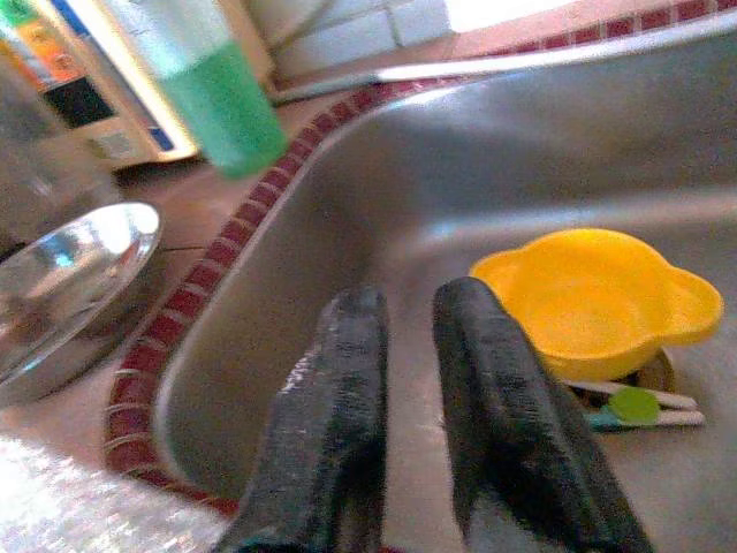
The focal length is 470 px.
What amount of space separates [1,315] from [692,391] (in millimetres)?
429

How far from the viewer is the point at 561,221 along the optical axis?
1.245 feet

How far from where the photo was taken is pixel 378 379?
0.066 meters

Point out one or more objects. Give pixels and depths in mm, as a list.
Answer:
- yellow bowl (599, 300): 313 mm

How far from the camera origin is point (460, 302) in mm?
83

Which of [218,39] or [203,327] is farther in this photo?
[218,39]

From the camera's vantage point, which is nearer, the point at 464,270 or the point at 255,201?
the point at 255,201

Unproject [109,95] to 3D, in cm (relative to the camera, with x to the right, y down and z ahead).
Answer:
(-18.3, -12.5, 33.0)

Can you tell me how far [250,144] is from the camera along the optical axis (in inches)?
12.76

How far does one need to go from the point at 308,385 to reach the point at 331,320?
1.7 cm

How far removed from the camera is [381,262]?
0.412 meters

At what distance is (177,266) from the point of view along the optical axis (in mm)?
279

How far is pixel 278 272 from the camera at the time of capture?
311 mm

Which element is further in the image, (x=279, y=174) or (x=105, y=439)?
(x=279, y=174)

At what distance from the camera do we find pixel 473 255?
407mm

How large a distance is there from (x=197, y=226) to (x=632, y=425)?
300 mm

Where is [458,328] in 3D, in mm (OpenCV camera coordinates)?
(15, 10, 77)

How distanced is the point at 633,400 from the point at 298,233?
24.3cm
